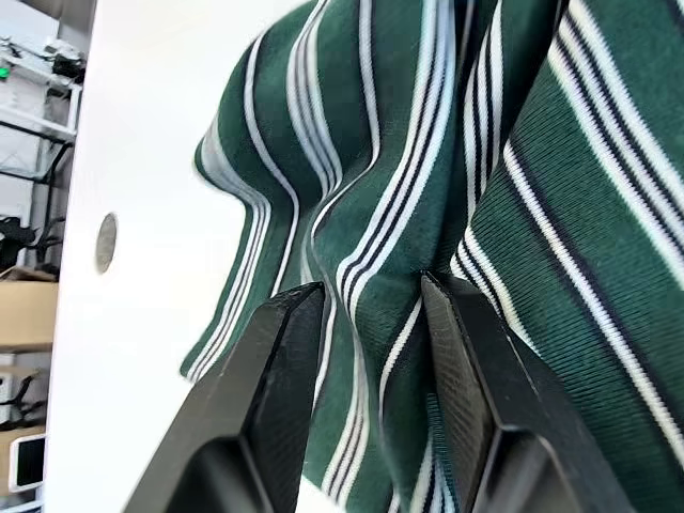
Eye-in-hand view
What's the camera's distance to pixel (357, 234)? 4.0 inches
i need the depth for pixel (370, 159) 4.3 inches
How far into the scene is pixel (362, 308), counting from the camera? 3.7 inches
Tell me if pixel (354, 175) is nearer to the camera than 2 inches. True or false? false
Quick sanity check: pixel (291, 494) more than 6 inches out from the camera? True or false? false
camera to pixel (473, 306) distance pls 2.8 inches
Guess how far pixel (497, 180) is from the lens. 3.4 inches
